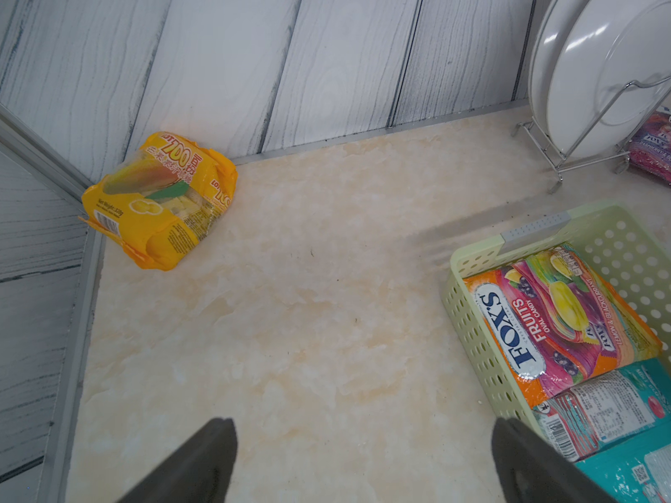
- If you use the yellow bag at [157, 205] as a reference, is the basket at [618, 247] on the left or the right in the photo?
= right
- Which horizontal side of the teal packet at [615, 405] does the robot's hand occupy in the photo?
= left
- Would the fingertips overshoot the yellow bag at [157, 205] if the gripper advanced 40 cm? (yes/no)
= Yes
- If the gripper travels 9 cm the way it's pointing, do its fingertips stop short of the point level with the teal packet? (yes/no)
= Yes
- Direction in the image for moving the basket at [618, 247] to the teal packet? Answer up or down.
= down
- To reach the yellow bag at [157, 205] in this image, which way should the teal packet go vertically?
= up
